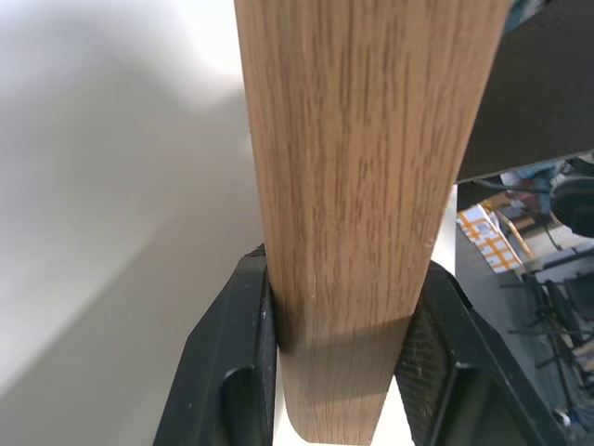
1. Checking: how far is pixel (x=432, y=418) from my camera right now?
6.3 cm
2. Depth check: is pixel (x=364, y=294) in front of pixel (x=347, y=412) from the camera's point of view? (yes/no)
yes
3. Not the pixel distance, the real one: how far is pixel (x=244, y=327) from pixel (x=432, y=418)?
3.7 cm
